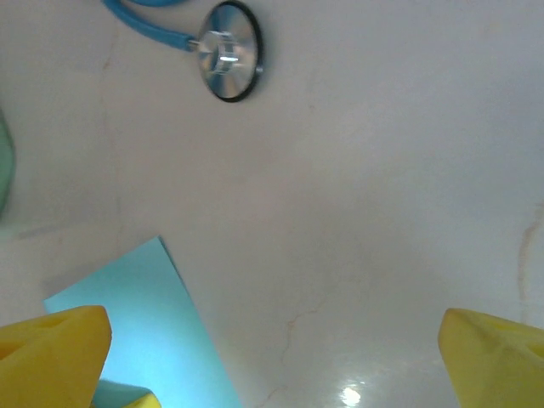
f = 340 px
farther from lens, the point at (87, 200) or the pale beige table at (382, 213): The point at (87, 200).
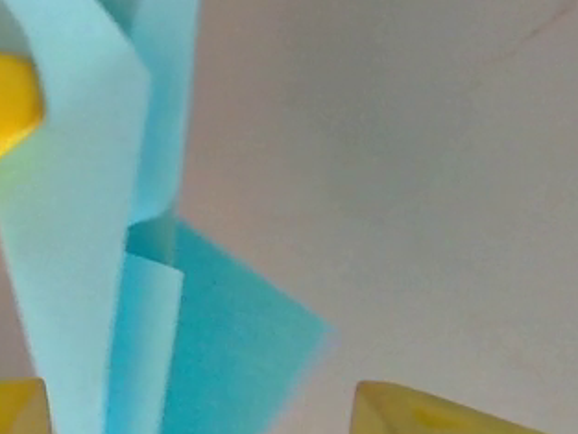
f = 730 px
farther from lens, the point at (451, 289) or the paper at (87, 156): The point at (451, 289).
